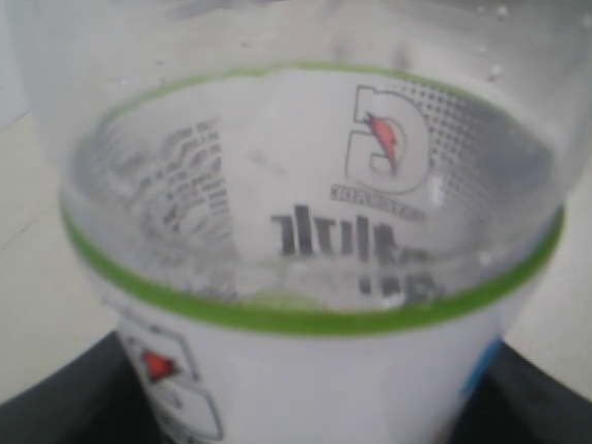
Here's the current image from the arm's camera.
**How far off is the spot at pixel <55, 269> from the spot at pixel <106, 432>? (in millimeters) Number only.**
219

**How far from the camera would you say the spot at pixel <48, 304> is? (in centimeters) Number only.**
24.9

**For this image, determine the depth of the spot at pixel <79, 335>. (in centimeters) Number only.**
22.9

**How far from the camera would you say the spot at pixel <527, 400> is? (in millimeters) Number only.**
76

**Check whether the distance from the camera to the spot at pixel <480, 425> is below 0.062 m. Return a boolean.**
False

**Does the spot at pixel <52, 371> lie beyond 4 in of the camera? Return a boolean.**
True

